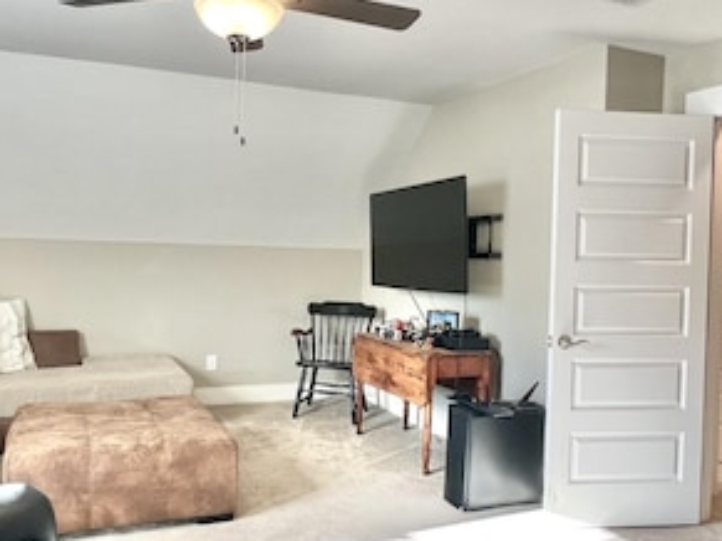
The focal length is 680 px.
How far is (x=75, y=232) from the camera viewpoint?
510cm

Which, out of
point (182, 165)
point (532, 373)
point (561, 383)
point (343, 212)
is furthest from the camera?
point (343, 212)

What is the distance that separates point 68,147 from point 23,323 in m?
1.37

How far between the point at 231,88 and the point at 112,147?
960mm

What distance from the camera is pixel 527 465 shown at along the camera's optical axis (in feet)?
11.9

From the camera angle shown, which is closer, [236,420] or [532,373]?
[532,373]

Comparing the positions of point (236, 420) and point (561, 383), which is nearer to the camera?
point (561, 383)

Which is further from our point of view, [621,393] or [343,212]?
[343,212]

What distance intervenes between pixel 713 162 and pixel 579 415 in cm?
139

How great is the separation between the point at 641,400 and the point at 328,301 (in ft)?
10.00

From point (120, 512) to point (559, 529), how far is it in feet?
6.68

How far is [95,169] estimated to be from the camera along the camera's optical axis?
473 centimetres

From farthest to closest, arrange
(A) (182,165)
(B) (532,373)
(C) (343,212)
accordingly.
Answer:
1. (C) (343,212)
2. (A) (182,165)
3. (B) (532,373)

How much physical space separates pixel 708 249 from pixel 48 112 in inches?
153

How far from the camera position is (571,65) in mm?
3783

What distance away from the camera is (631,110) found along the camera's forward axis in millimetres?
3676

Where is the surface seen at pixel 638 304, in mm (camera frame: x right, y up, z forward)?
(1307, -162, 3423)

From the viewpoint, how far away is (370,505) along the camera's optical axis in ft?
11.5

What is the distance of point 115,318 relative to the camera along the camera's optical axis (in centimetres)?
530

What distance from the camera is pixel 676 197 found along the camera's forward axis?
3439 mm

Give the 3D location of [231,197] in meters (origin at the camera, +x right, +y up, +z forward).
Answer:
(-1.05, 0.58, 5.29)

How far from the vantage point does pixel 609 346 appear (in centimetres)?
339

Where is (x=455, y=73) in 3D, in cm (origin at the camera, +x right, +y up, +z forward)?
(54, 119, 418)
